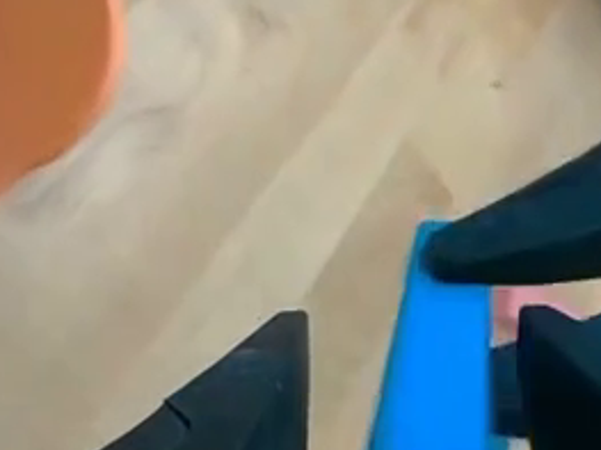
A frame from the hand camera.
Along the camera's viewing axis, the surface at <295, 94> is thirty-six centimetres out.
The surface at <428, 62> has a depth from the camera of forty-three centimetres.
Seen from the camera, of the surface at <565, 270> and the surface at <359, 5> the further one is the surface at <359, 5>.
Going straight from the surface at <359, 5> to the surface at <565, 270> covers thirty centimetres.
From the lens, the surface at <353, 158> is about thirty-seven centimetres away.
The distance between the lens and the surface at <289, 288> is thirty-four centimetres.
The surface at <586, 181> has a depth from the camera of thirteen centimetres.
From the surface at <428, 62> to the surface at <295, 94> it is eleven centimetres.
